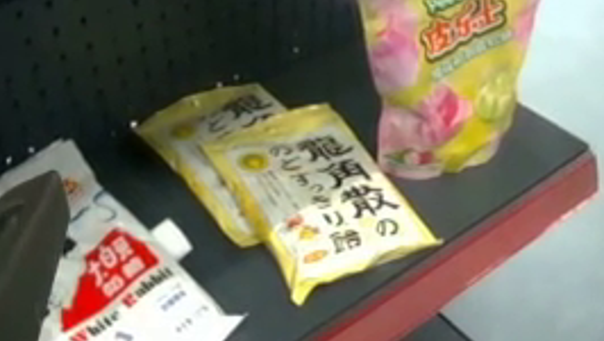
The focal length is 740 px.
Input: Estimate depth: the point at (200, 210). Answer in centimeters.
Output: It's roughly 62.2 cm from the lens.
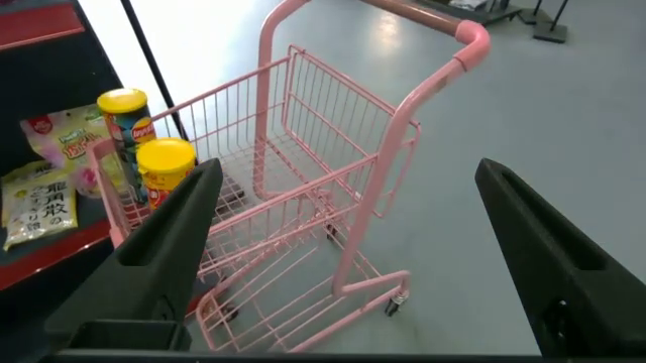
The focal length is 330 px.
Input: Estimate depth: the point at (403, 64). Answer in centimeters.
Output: It's roughly 228.9 cm from the lens.
